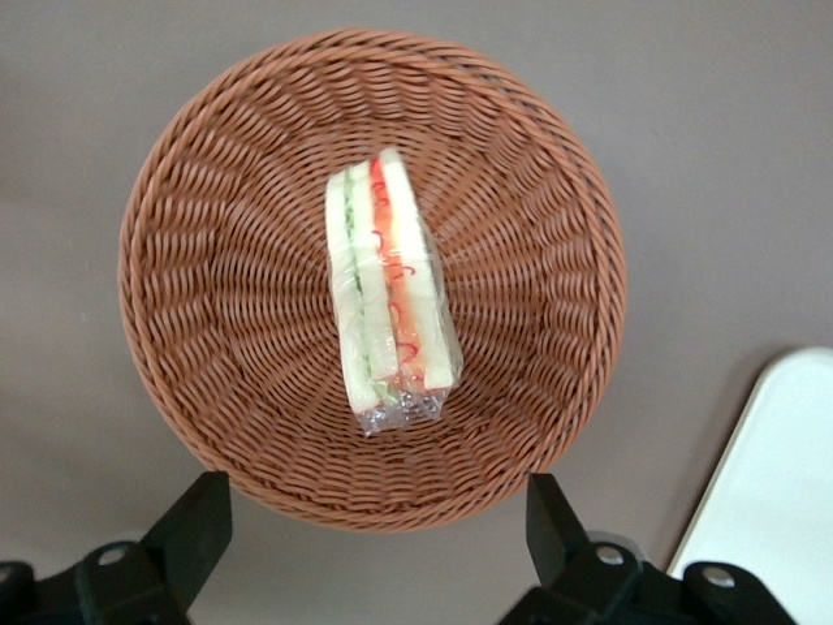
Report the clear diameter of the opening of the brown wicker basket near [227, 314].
Around 272 mm.

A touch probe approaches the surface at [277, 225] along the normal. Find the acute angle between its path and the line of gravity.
Around 13°.

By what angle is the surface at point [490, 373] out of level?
Around 8°.

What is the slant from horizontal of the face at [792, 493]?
Around 0°.

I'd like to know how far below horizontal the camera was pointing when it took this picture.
Around 78°.

